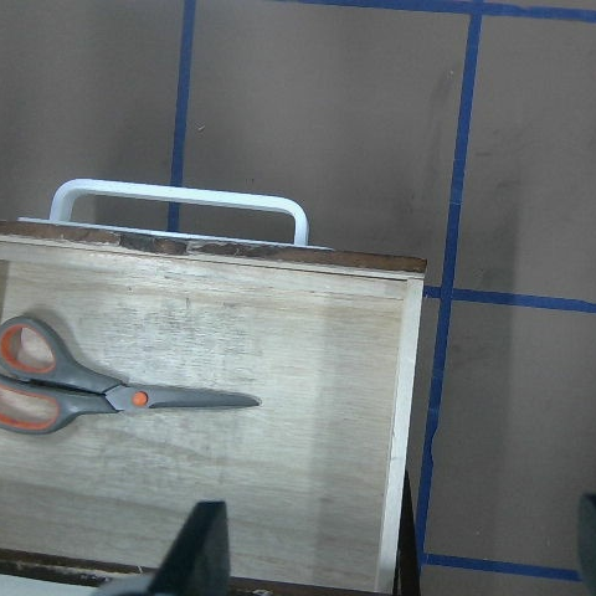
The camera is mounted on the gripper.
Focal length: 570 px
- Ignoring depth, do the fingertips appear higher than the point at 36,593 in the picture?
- Yes.
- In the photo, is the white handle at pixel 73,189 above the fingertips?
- Yes.
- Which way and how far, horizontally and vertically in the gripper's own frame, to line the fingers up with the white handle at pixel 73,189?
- Left by 0.198 meters; up by 0.109 meters.
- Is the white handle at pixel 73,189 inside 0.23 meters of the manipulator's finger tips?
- No.
